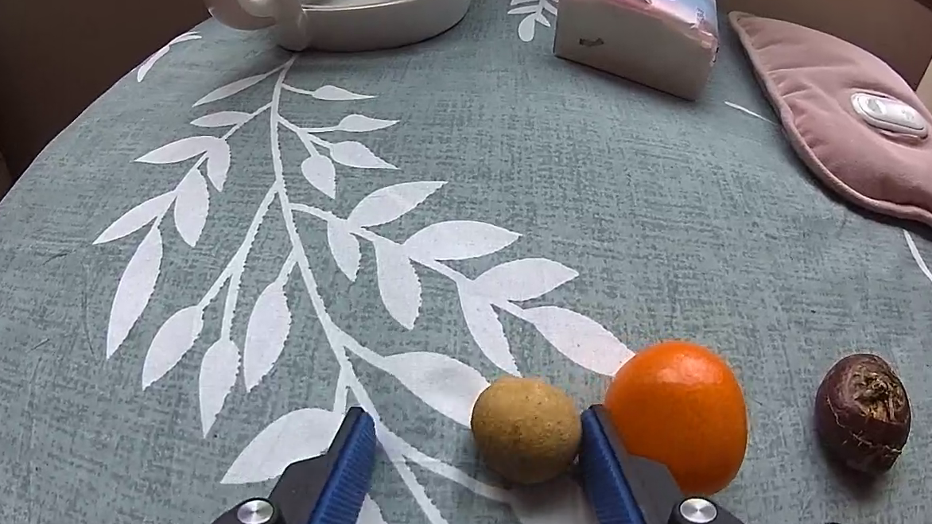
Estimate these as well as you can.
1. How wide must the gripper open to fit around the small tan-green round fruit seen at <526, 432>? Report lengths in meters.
0.026m
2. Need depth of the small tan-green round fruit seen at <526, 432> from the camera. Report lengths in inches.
4.3in
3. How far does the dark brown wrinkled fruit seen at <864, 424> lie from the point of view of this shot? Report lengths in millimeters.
110mm
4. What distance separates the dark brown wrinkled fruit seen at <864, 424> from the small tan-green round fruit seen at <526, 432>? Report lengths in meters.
0.106m
